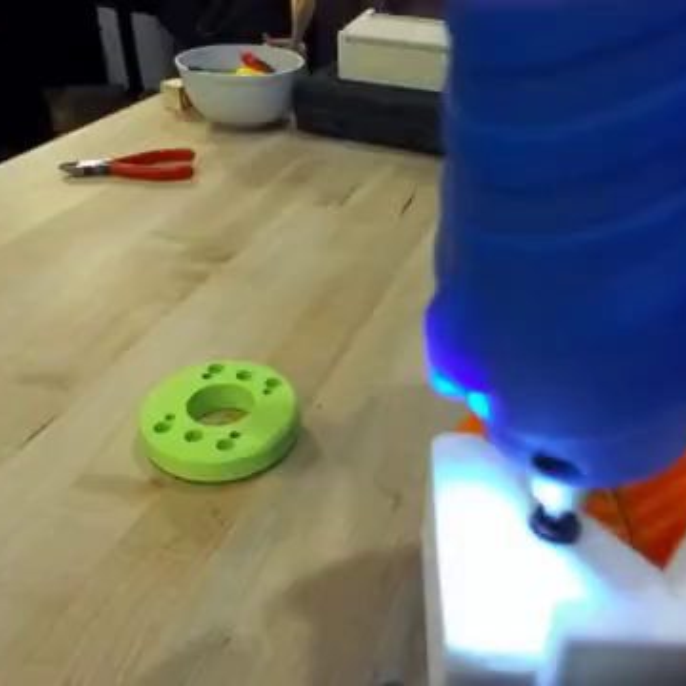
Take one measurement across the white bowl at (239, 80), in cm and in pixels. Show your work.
Actual span ≈ 12.6 cm
Opposite edges: (183, 85), (294, 85)
Span in the image = 294 − 183 = 111 px
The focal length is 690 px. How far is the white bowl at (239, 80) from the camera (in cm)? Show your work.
Depth = focal length × actual span / span in the image = 690 × 12.6 / 111 = 78.3 cm
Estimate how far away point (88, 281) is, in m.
0.540
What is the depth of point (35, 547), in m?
0.335
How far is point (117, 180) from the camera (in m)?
0.704
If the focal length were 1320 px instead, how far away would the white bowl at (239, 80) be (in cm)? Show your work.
Depth = focal length × actual span / span in the image = 1320 × 12.6 / 111 = 149.8 cm
